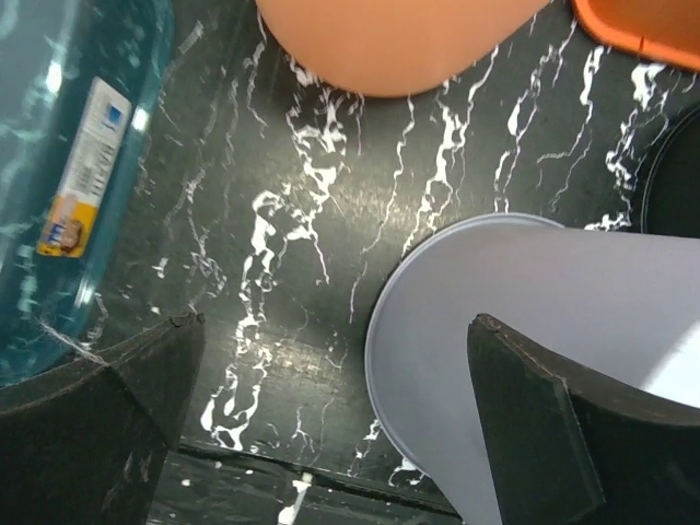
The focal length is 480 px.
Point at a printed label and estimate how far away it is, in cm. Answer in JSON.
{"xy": [106, 114], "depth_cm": 33.4}
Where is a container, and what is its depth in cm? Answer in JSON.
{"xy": [26, 81], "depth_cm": 35.9}
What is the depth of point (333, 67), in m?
0.336
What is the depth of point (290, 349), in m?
0.399
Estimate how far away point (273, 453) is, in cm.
40.2
